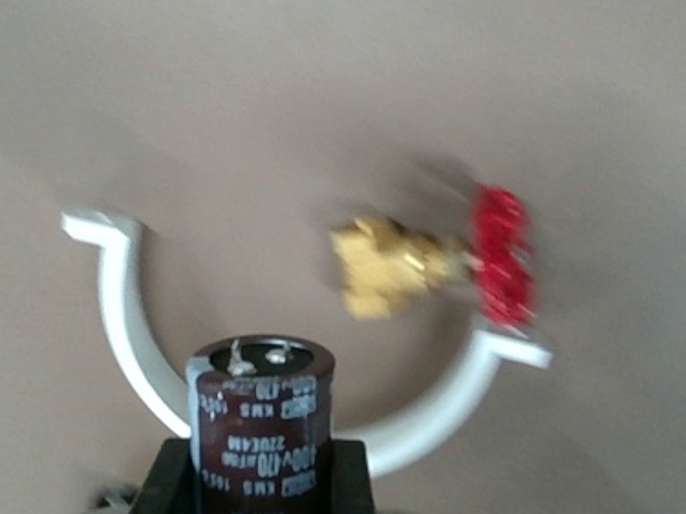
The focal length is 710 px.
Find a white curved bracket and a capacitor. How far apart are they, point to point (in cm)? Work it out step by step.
White curved bracket: pixel (403, 438), depth ≈ 29.5 cm
Capacitor: pixel (260, 388), depth ≈ 13.3 cm
Gap in the image plane ≈ 7.4 cm
Depth gap = 29.5 - 13.3 = 16.2 cm
Straight-line distance = sqrt(gap in the image plane^2 + depth gap^2) = sqrt(7.4^2 + 16.2^2) = 17.8 cm
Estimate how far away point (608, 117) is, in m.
0.27
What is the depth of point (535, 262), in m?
0.29
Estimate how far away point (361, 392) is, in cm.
31.3
